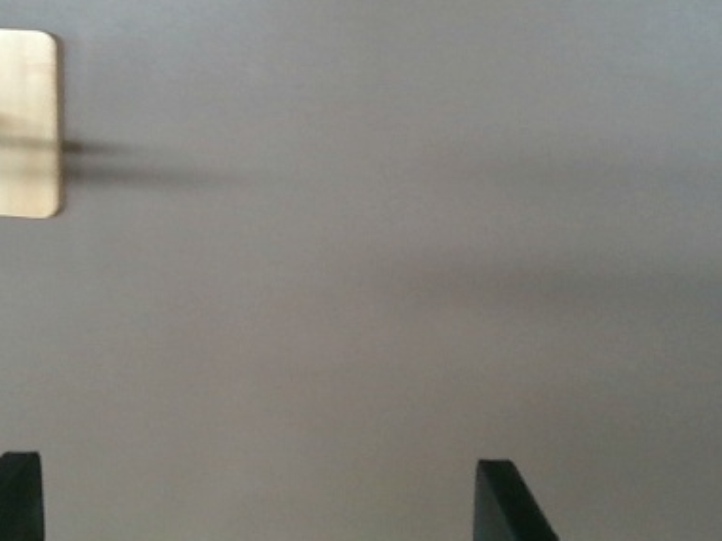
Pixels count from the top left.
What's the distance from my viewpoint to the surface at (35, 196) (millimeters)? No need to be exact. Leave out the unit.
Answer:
621
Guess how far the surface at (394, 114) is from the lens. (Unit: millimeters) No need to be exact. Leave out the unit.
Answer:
623
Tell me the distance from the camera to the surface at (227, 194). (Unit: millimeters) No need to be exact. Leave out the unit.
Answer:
636
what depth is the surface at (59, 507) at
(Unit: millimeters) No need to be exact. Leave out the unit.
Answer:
715
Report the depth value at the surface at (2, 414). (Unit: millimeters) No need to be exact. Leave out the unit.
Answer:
685
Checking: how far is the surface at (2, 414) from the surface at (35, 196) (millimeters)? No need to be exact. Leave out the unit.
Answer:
220
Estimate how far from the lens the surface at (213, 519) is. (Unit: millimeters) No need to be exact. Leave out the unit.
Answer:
724
